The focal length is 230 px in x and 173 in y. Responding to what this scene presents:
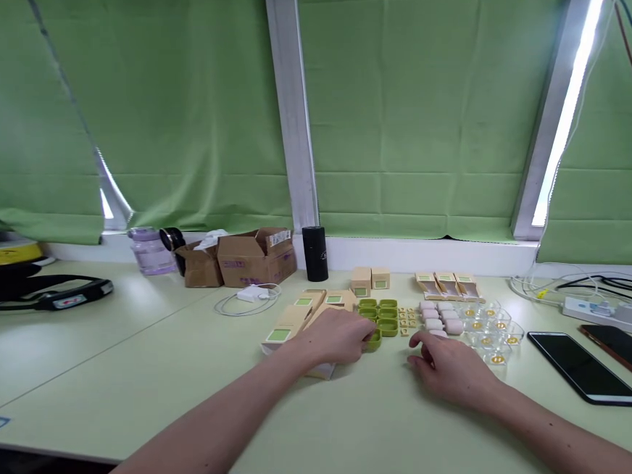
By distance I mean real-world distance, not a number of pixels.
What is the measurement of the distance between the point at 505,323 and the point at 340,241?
1.794ft

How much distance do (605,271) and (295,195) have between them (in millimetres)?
1093

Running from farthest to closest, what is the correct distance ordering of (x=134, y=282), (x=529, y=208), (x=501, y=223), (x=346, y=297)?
(x=134, y=282) → (x=501, y=223) → (x=529, y=208) → (x=346, y=297)

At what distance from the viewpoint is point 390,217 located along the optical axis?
0.815m

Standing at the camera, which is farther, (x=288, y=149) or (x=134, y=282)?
(x=134, y=282)

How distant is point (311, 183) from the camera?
0.834 m

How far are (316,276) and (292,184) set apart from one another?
1.389 ft

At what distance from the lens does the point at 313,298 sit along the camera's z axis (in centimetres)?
56.2

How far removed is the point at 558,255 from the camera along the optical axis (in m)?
0.556

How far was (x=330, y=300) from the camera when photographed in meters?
0.542

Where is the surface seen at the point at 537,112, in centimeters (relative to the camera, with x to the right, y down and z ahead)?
(62.0, -48.0, 52.7)

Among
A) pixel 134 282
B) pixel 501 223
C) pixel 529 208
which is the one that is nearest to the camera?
pixel 529 208

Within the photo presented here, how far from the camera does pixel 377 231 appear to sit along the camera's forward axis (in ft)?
2.738

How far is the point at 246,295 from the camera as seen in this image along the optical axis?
67.2cm

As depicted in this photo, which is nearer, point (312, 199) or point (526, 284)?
point (526, 284)

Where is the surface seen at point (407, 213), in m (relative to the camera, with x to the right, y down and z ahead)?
(0.324, -0.113, 0.790)

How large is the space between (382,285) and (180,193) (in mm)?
871

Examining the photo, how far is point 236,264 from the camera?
0.740 meters

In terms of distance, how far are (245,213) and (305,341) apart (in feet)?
2.513

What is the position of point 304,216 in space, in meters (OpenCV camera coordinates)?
(-0.036, -0.095, 0.875)

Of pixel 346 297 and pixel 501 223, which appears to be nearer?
pixel 346 297

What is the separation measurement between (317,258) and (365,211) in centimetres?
29.2

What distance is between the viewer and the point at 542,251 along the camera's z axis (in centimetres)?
57.0
